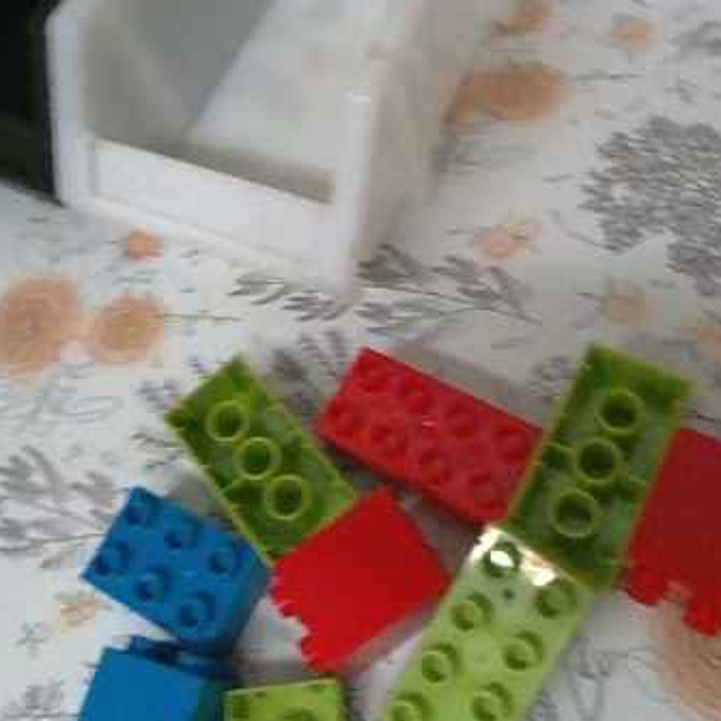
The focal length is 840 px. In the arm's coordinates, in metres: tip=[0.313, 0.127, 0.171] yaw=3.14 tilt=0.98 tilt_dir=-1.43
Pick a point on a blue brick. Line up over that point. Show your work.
Blue brick: pixel (175, 564)
Spot straight below the gripper: (500, 701)
Offset right in the picture ~ -0.091 m
Offset up in the picture ~ 0.039 m
Picture right, in the arm's axes = (cos(yaw), sin(yaw)) = (cos(3.14), sin(3.14)) = (-1.000, 0.002)
Picture up, in the arm's axes = (-sin(yaw), cos(yaw)) = (-0.002, -1.000)
Move = offset right * picture right + offset up * picture up = -0.091 * (-1.000, 0.002) + 0.039 * (-0.002, -1.000) = (0.091, -0.039) m
Target = tip + move = (0.313, 0.127) + (0.091, -0.039) = (0.404, 0.088) m
Length of the move = sqrt(0.091**2 + (-0.039)**2) = 0.099 m
Lined up already (within 0.02 m)? 0.099 >= 0.02, so no
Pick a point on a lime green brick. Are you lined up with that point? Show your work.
Lime green brick: pixel (483, 657)
Spot straight below the gripper: (500, 701)
Offset right in the picture ~ -0.004 m
Offset up in the picture ~ 0.010 m
Picture right, in the arm's axes = (cos(yaw), sin(yaw)) = (cos(3.14), sin(3.14)) = (-1.000, 0.002)
Picture up, in the arm's axes = (-sin(yaw), cos(yaw)) = (-0.002, -1.000)
Move = offset right * picture right + offset up * picture up = -0.004 * (-1.000, 0.002) + 0.010 * (-0.002, -1.000) = (0.004, -0.010) m
Target = tip + move = (0.313, 0.127) + (0.004, -0.010) = (0.317, 0.117) m
Length of the move = sqrt(0.004**2 + (-0.010)**2) = 0.011 m
Lined up (within 0.02 m)? 0.011 < 0.02, so yes
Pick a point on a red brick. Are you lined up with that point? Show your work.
Red brick: pixel (435, 431)
Spot straight below the gripper: (500, 701)
Offset right in the picture ~ -0.013 m
Offset up in the picture ~ 0.073 m
Picture right, in the arm's axes = (cos(yaw), sin(yaw)) = (cos(3.14), sin(3.14)) = (-1.000, 0.002)
Picture up, in the arm's axes = (-sin(yaw), cos(yaw)) = (-0.002, -1.000)
Move = offset right * picture right + offset up * picture up = -0.013 * (-1.000, 0.002) + 0.073 * (-0.002, -1.000) = (0.013, -0.073) m
Target = tip + move = (0.313, 0.127) + (0.013, -0.073) = (0.326, 0.054) m
Length of the move = sqrt(0.013**2 + (-0.073)**2) = 0.074 m
Lined up (within 0.02 m)? 0.074 >= 0.02, so no
